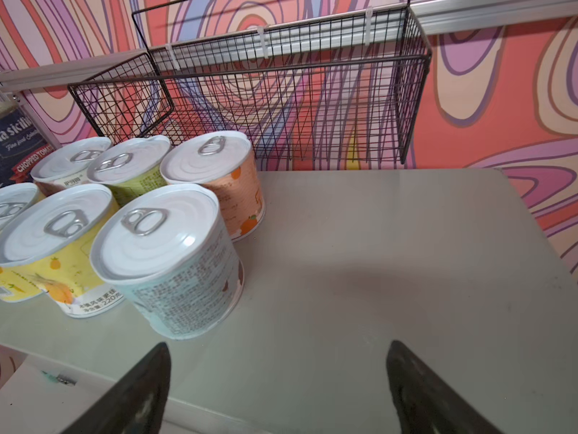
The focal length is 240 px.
Operator: Compared with the spot at pixel (270, 108), is the light-blue label near (190, 295) closer to the camera? Return a boolean.
Robot: True
Operator: How far is the spot at pixel (95, 129) from me, looking through this camera? Round it. Spell it out.
Robot: Twenty-nine centimetres.
Operator: how far is the spot at pixel (276, 336) from the light-blue label near (190, 295) in real life
Round it. Spell it out.
Robot: Six centimetres.
Operator: When you look at this photo, can you tell me which of the two, the spot at pixel (95, 169) or the spot at pixel (77, 402), is positioned farther away from the camera that took it?
Robot: The spot at pixel (77, 402).
Operator: Estimate the real-world distance between the spot at pixel (367, 176) and the spot at pixel (77, 402). Round it. Spell it out.
Robot: Sixty-five centimetres.
Operator: I'd like to know which is nearer the camera: the spot at pixel (276, 336) or the spot at pixel (315, 181).
Robot: The spot at pixel (276, 336).
Operator: At what distance from the camera does the spot at pixel (367, 176) appear? Round it. Spell it out.
Robot: Twenty-five centimetres.
